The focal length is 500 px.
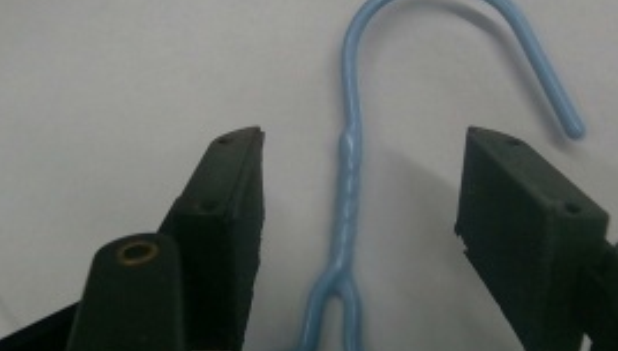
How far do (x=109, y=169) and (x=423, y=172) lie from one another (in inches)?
3.33

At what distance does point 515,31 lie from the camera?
132 millimetres

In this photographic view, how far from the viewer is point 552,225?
0.226 ft

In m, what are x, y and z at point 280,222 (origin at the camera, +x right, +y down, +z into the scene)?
(-0.007, 0.012, 0.128)

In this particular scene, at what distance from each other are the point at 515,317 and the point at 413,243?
0.044m

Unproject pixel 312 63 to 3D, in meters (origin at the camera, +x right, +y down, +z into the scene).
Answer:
(0.001, -0.031, 0.139)

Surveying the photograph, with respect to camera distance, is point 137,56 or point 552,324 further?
point 137,56

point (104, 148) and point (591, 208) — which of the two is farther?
point (104, 148)

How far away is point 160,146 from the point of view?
0.454 ft

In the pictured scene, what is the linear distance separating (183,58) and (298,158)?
0.153 feet

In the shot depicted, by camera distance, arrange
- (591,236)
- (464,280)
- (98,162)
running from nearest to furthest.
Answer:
(591,236)
(464,280)
(98,162)

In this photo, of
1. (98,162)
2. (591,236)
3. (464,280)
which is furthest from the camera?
(98,162)

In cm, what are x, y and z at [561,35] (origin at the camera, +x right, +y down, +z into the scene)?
(6.8, -3.7, 13.1)

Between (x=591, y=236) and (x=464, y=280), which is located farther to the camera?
(x=464, y=280)

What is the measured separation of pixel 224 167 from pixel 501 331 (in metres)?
0.074

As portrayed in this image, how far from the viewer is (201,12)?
0.486 ft

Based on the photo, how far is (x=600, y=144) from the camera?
122 mm

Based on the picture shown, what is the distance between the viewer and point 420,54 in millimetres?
135

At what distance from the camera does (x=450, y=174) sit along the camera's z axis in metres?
0.125

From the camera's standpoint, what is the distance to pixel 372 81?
0.442ft

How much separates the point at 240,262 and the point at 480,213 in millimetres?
43

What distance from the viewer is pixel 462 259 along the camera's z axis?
119mm

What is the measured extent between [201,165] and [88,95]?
79 millimetres
